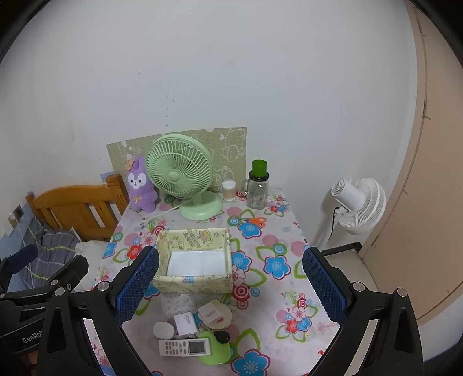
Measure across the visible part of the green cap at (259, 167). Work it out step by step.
Real span ≈ 6.3 cm
Edges: (259, 159), (259, 177)
Apparent span = 177 − 159 = 18 px
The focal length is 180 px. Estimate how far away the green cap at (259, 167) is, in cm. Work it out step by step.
Depth = focal length × real span ÷ apparent span = 180 × 6.3 ÷ 18 = 63.0 cm
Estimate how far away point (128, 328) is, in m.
0.312
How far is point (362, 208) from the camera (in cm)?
64.3
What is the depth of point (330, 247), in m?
1.237
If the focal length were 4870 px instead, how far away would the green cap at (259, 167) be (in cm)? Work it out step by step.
Depth = focal length × real span ÷ apparent span = 4870 × 6.3 ÷ 18 = 1704.5 cm
